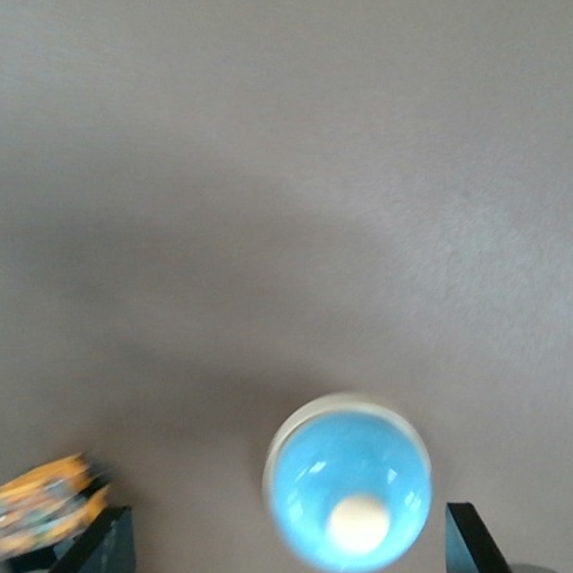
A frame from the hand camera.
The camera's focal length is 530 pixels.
the light-blue domed bell breadth = 62 millimeters
depth to the light-blue domed bell = 179 millimeters
